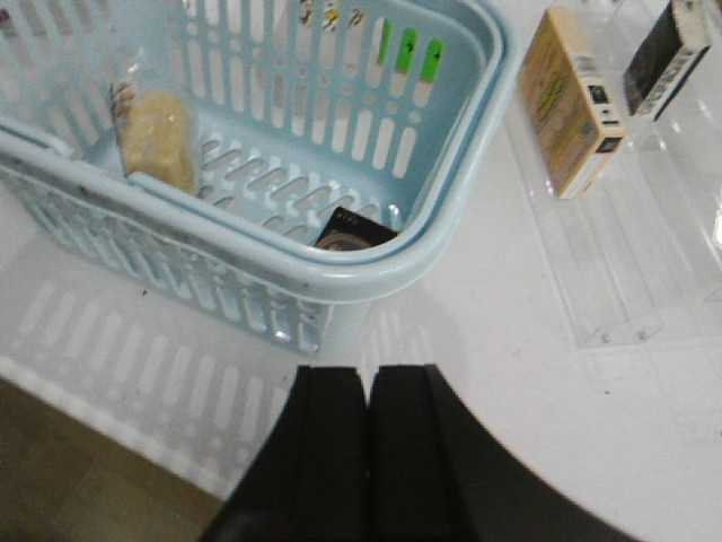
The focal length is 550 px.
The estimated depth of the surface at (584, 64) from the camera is 47 centimeters.
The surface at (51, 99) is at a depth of 39 centimeters.
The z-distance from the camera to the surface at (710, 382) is 43 centimeters.
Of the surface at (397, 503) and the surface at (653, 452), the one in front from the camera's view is the surface at (397, 503).
